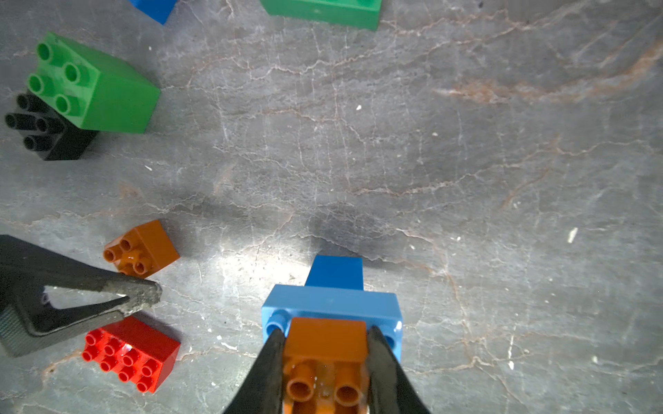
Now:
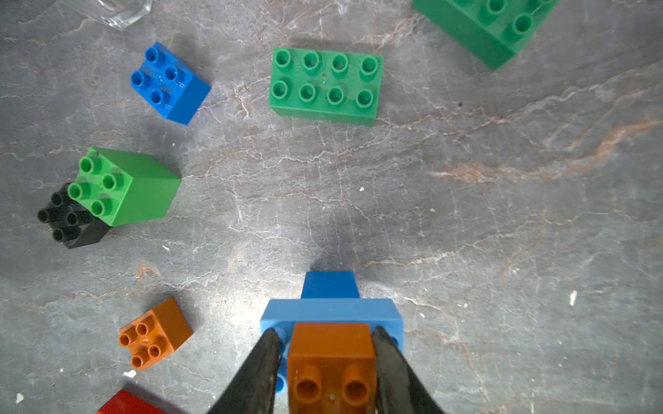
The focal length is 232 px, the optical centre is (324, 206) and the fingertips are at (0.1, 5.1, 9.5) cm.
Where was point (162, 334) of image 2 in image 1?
[147, 252]
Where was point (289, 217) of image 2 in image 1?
[278, 138]
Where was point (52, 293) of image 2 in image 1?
[37, 212]
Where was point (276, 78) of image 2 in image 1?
out of view
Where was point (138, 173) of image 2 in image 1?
[107, 69]
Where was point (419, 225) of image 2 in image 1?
[418, 151]
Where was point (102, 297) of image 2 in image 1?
[86, 217]
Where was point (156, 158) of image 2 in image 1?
[132, 65]
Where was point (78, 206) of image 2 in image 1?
[44, 108]
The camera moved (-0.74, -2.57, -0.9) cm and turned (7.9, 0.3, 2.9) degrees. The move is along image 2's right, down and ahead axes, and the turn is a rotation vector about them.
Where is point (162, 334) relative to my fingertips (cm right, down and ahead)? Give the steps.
In image 1: (147, 252)
Lens distortion: small, but non-square pixels can throw off triangulation
Estimated depth ≈ 15.9 cm
Right of the camera ≈ -11.1 cm
Down from the camera ≈ 8.2 cm
Offset = (right, down, depth) - fingertips = (-11.1, 8.2, 15.9) - (0.1, 5.1, 9.5) = (-11.2, 3.1, 6.4) cm
Would closing now pinch that exact spot? no
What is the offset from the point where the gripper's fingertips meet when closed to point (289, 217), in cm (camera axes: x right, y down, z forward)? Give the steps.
In image 1: (278, 138)
Lens distortion: small, but non-square pixels can throw off triangulation
Estimated depth ≈ 16.1 cm
Right of the camera = (x - centre x) × depth / focal length = (289 - 324) × 16.1 / 232 = -2.4 cm
Down from the camera = (y - centre y) × depth / focal length = (217 - 206) × 16.1 / 232 = 0.8 cm
Offset = (right, down, depth) - fingertips = (-2.4, 0.8, 16.1) - (0.1, 5.1, 9.5) = (-2.5, -4.3, 6.6) cm
Would closing now pinch that exact spot? no
